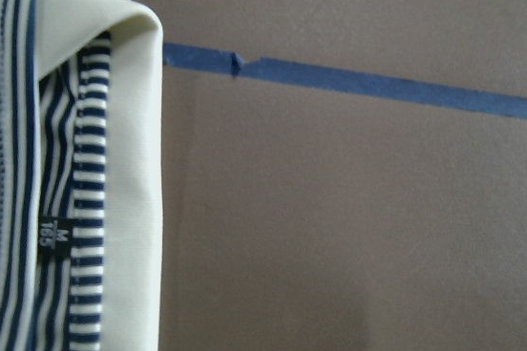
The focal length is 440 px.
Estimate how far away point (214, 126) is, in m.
0.182
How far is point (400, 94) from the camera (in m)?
0.197
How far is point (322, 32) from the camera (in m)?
0.193
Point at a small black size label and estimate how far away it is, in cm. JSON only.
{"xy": [53, 229], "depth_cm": 15.8}
